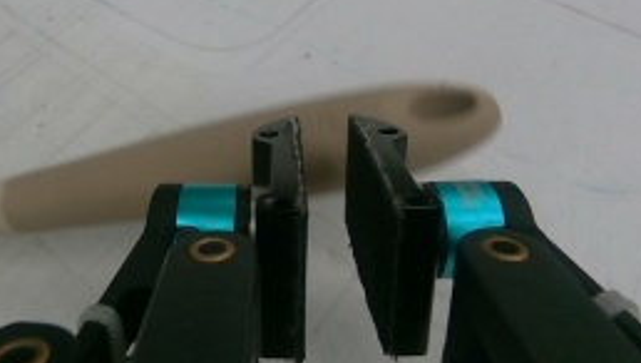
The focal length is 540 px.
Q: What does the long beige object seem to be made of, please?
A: It seems to be made of plastic.
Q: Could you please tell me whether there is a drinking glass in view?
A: No, there is no drinking glass in view.
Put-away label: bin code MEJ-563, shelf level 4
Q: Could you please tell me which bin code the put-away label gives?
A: MEJ-563
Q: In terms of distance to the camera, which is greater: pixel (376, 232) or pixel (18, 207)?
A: pixel (18, 207)
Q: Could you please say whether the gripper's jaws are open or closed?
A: Partly open
